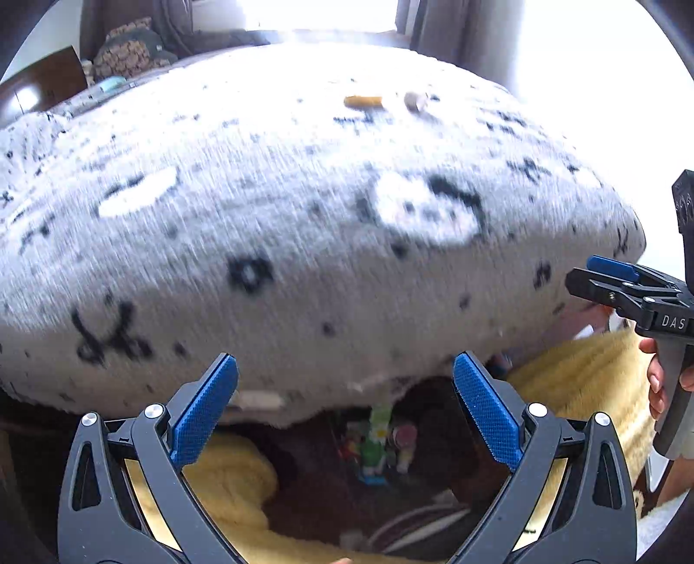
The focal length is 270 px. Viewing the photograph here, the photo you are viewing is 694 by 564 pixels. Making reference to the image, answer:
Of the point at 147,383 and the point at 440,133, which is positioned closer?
the point at 147,383

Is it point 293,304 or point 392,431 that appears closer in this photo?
point 293,304

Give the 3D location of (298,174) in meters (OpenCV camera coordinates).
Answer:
(-0.038, -0.081, 0.193)

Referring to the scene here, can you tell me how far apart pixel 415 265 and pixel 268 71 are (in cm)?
58.5

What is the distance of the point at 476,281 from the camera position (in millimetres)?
182

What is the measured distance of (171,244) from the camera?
0.487 feet

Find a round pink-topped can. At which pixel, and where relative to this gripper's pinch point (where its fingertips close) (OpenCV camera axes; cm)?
[404, 434], offset (11.3, 27.5, 33.2)

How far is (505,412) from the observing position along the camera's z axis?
6.6cm

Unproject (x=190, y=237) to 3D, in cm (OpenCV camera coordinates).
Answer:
(-10.4, -2.8, 15.3)

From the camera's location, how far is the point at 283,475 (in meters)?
0.393

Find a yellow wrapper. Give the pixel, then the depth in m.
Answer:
[363, 101], 0.308 m

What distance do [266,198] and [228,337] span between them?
0.317 feet

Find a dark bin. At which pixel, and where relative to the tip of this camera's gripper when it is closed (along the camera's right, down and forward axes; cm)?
[437, 438], offset (18.6, 29.6, 33.1)

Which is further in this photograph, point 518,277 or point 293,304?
point 518,277

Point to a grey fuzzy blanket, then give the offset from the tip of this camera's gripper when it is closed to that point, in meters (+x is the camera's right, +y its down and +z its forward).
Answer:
[304, 216], offset (-0.028, -0.075, 0.037)

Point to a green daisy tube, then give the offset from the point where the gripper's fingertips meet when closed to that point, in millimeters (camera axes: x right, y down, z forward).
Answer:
[375, 438], offset (55, 277, 325)

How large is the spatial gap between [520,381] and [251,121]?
58.5cm

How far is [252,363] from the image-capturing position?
0.163m

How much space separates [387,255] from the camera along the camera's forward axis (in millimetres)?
165

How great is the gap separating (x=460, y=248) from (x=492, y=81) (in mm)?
1910

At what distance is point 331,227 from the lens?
16.5cm

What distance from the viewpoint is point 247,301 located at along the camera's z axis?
0.149m
